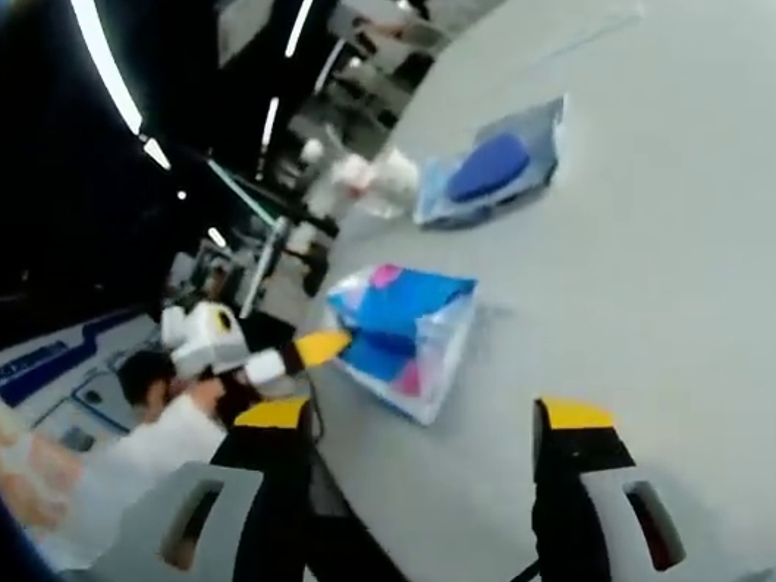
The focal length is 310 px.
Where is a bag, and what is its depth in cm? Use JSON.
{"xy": [407, 315], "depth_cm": 22.5}
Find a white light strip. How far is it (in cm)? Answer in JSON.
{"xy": [299, 22], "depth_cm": 309.4}
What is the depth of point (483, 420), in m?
0.182
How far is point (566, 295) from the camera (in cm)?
17.7
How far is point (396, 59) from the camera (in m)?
2.868
